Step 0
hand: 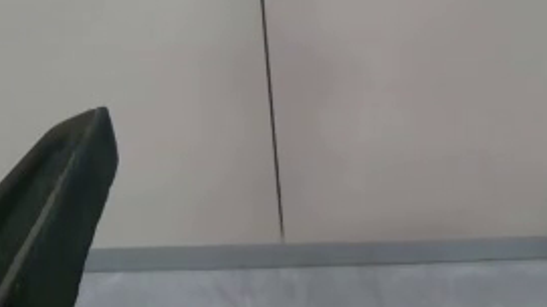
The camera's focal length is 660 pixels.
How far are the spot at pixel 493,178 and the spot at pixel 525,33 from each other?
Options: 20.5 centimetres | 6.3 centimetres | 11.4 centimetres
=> 20.5 centimetres
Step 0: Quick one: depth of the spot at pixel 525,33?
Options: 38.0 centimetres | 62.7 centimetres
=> 62.7 centimetres
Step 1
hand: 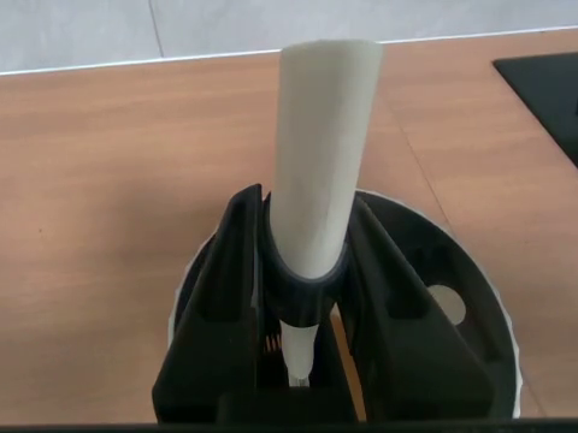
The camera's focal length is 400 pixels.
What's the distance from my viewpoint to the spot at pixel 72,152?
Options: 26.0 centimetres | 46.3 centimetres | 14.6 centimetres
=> 46.3 centimetres
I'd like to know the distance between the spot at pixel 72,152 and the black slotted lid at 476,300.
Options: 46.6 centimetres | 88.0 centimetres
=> 46.6 centimetres
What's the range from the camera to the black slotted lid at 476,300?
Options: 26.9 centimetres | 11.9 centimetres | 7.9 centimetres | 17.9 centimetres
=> 17.9 centimetres
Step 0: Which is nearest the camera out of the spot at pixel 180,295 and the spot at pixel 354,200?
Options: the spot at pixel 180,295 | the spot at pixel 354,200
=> the spot at pixel 354,200
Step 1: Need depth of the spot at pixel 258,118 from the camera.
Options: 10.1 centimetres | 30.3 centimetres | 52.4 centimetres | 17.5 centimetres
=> 52.4 centimetres
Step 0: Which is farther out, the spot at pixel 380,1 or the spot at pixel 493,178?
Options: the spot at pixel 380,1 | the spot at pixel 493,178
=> the spot at pixel 493,178
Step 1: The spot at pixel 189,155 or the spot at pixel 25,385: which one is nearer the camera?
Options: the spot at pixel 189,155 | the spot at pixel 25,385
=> the spot at pixel 25,385
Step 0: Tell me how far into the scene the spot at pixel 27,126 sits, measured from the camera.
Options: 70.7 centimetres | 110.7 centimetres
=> 70.7 centimetres
